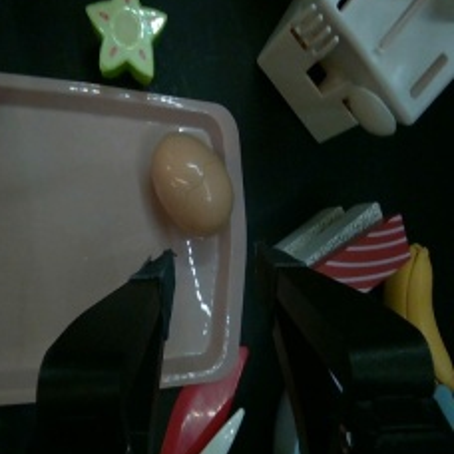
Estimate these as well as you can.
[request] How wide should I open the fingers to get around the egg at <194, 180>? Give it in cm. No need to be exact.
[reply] It measures about 5 centimetres.
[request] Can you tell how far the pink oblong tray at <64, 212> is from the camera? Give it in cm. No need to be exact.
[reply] 19 centimetres.
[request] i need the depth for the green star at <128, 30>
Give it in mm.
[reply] The green star at <128, 30> sits about 185 millimetres away.
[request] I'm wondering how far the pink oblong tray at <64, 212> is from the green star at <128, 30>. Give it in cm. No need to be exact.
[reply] About 9 centimetres.
